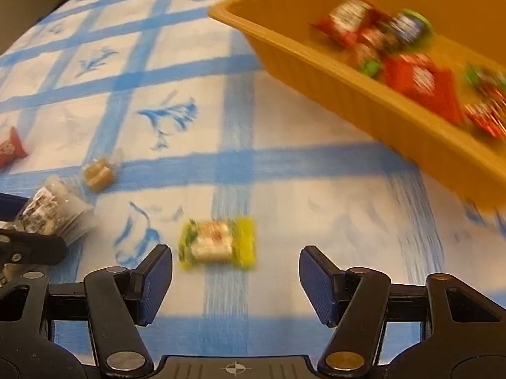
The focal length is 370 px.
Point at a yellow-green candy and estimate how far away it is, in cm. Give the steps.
Pixel: (218, 243)
Opposite edges: (178, 242), (255, 242)
Size in pixels = 255 − 178 = 77 px
Physical size ≈ 4.7 cm
Depth = focal length × physical size ÷ size in pixels = 370 × 4.7 ÷ 77 = 22.6 cm
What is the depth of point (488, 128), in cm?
21.6
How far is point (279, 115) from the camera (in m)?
0.28
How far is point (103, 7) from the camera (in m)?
0.51
